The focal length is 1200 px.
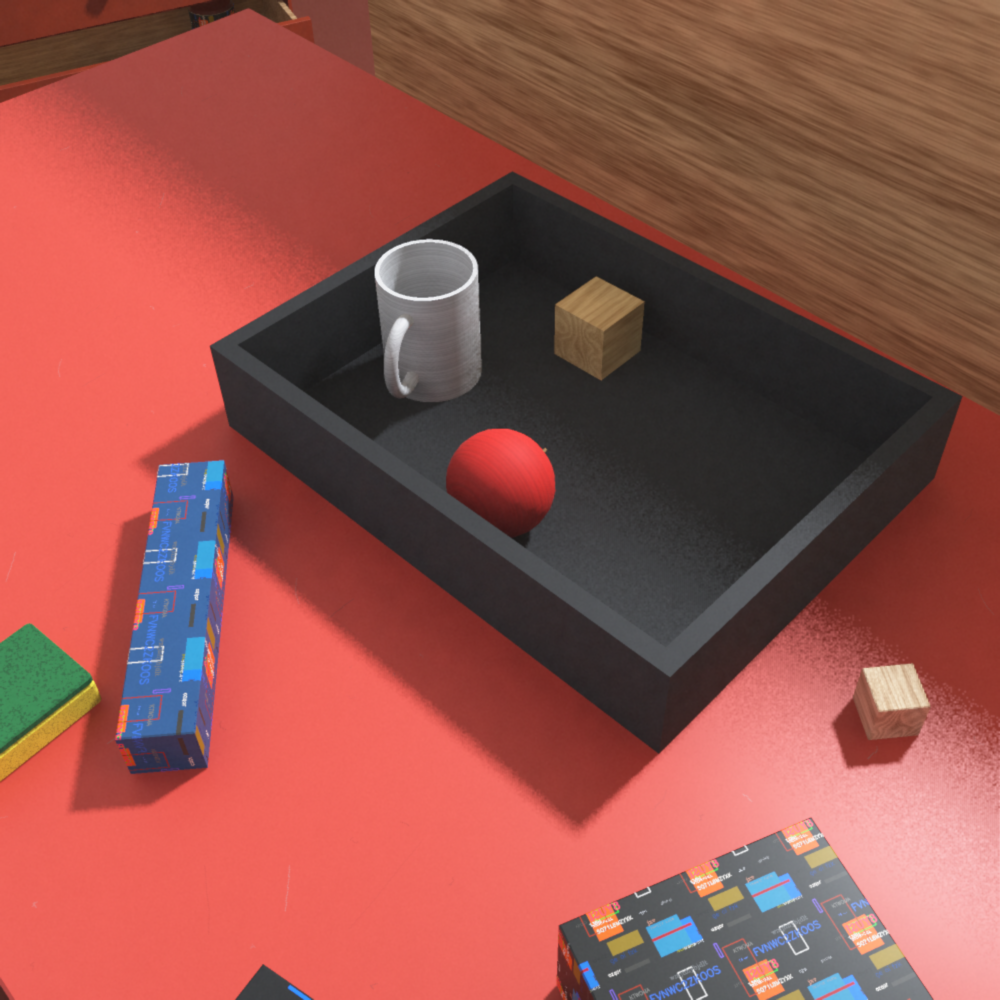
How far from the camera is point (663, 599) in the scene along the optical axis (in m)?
0.76

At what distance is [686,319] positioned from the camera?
2.946 ft

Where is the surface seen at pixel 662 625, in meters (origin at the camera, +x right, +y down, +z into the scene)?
(0.100, 0.077, 0.741)

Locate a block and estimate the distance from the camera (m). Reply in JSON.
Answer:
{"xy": [891, 701], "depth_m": 0.668}

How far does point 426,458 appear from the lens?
0.85m

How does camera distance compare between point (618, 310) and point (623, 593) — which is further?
point (618, 310)

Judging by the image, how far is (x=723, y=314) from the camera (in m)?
0.87

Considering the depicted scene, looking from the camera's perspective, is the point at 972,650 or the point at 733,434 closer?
the point at 972,650

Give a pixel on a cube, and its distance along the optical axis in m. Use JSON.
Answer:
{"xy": [598, 327], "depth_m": 0.869}

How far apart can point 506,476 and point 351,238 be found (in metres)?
0.39

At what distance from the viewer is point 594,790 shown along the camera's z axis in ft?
2.19

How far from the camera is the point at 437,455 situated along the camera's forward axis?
848 mm

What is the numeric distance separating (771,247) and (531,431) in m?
0.46

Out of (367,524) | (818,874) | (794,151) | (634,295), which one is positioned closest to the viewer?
(818,874)

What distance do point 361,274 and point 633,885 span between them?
0.47m

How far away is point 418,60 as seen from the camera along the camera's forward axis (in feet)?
4.80

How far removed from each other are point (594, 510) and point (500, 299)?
242 millimetres

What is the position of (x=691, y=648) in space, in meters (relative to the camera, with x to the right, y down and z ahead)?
(0.102, 0.079, 0.640)

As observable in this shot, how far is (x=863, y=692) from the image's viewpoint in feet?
2.25
